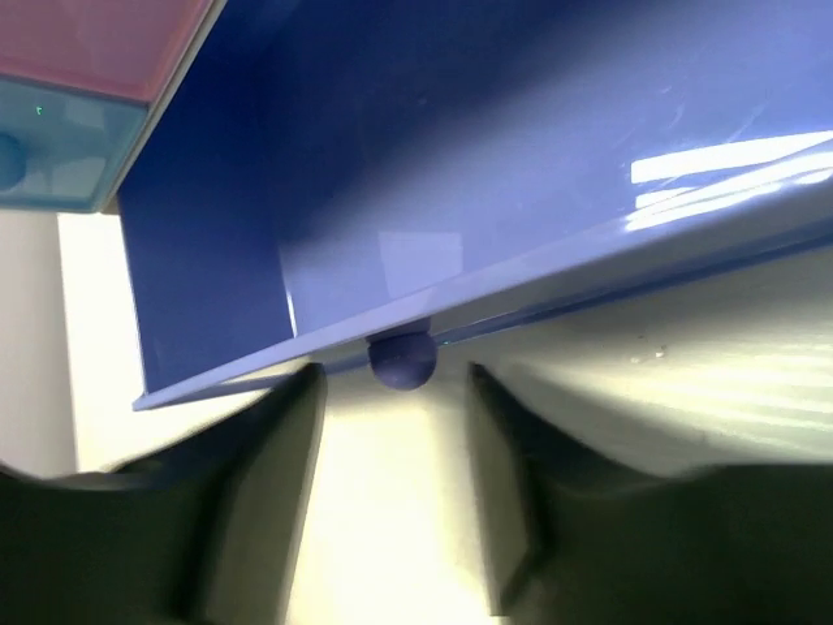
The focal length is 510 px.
### Advance the TCP 1 in along its approach direction: would it remain short of the round knob seen at [13, 155]?
Yep.

### Report the distance the small pink drawer seen at [120, 48] lies ahead of the fingertips along the gripper's heading.
1.8 in.

### The gripper must shift which way to line up with the round knob seen at [13, 155], left or right?
Left.

### Side of the small pink drawer seen at [120, 48] with respect to the end effector: left or right?
Left.

